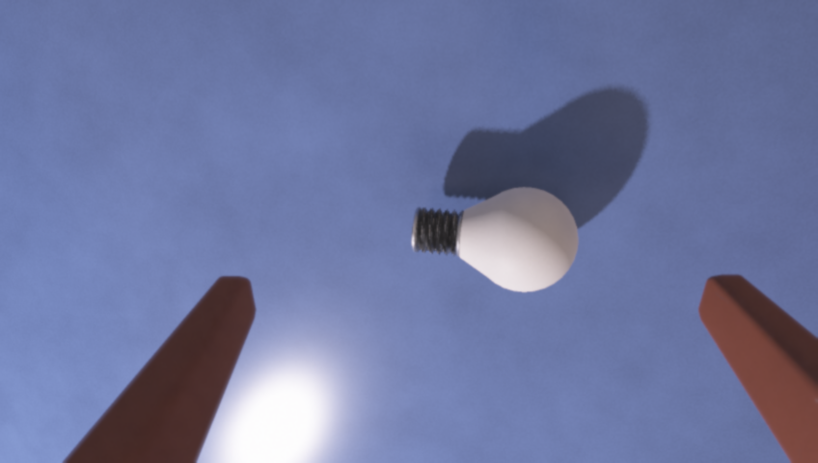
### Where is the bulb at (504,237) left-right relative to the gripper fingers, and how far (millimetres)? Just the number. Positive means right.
15

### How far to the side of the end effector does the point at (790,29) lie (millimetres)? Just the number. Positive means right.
102

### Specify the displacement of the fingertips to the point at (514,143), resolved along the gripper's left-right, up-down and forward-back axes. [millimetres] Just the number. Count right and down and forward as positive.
(21, -4, 90)

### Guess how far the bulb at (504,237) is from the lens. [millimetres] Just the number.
173

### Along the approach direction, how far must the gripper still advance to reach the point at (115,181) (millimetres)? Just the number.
113

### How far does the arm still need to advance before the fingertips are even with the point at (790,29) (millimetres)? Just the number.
83

